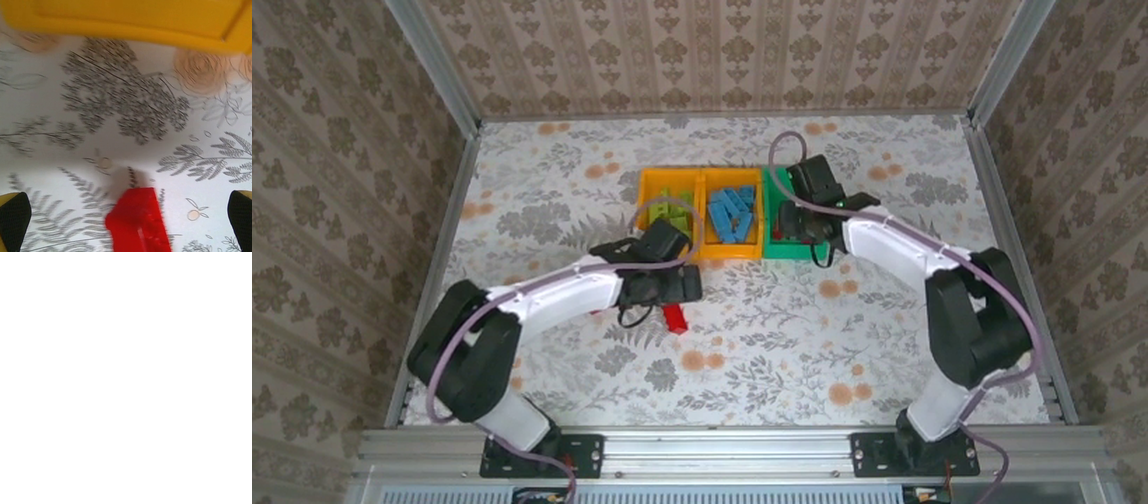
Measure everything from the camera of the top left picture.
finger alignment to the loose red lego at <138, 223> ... 5 millimetres right, 20 millimetres down.
